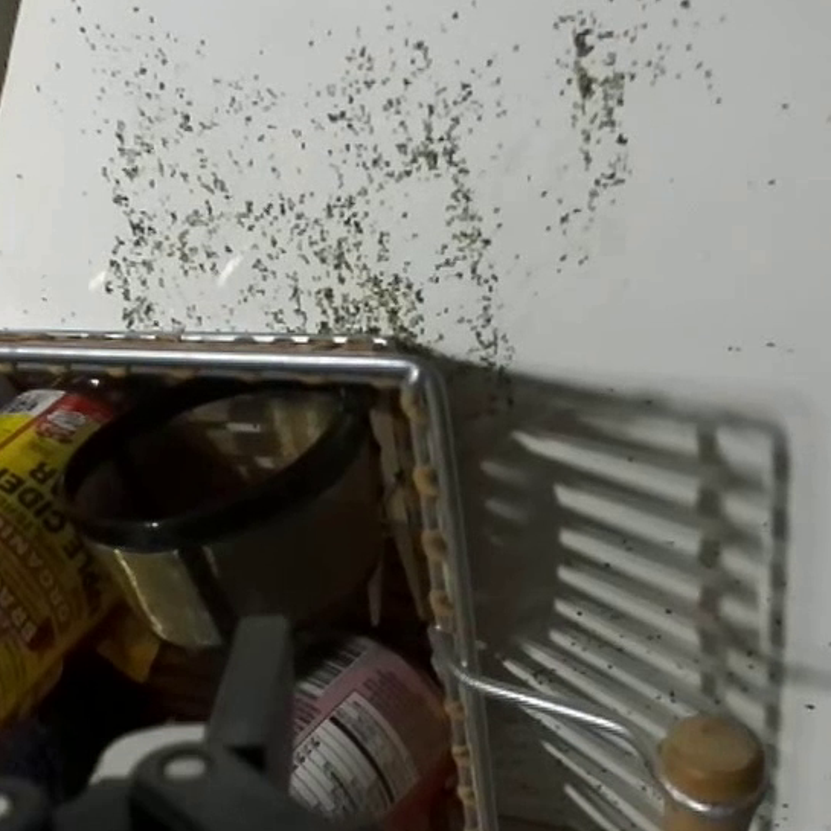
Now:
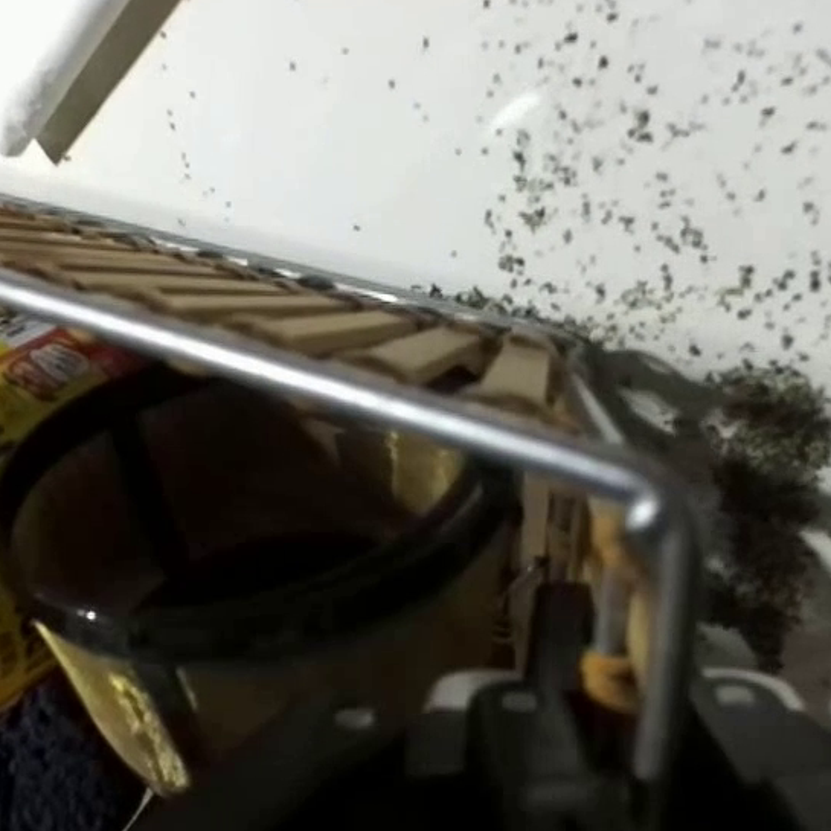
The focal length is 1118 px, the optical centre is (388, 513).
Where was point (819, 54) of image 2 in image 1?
[269, 93]
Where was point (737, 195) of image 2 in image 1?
[241, 165]
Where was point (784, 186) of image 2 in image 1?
[262, 161]
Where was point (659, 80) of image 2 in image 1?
[194, 101]
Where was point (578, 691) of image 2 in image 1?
on the gripper
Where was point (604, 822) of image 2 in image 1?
on the gripper
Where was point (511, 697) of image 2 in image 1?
on the gripper
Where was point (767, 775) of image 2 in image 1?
on the gripper
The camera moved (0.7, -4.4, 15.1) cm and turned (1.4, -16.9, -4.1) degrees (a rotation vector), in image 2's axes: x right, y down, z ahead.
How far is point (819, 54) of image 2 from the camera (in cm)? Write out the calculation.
In image 1: (269, 93)
Lens distortion: small
Without the rotation = (269, 93) rotated by (-1.4, 16.9, 4.1) degrees = (631, 122)
Disparity in x = 631 − 819 = -188 px
Pixels from centre = 631 − 388 = 243 px
Depth = (focal length × move right − pixels from centre × move ahead) / disparity = (1118 × 0.7 − 243 × 15.1) / (-188) = (782.6 − 3669.3) / (-188) = -2886.7 / (-188) = 15.4 cm
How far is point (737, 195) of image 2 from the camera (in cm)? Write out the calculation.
In image 1: (241, 165)
Lens distortion: small
Without the rotation = (241, 165) rotated by (-1.4, 16.9, 4.1) degrees = (597, 194)
Disparity in x = 597 − 737 = -140 px
Pixels from centre = 597 − 388 = 209 px
Depth = (focal length × move right − pixels from centre × move ahead) / disparity = (1118 × 0.7 − 209 × 15.1) / (-140) = (782.6 − 3155.9) / (-140) = -2373.3 / (-140) = 17.0 cm
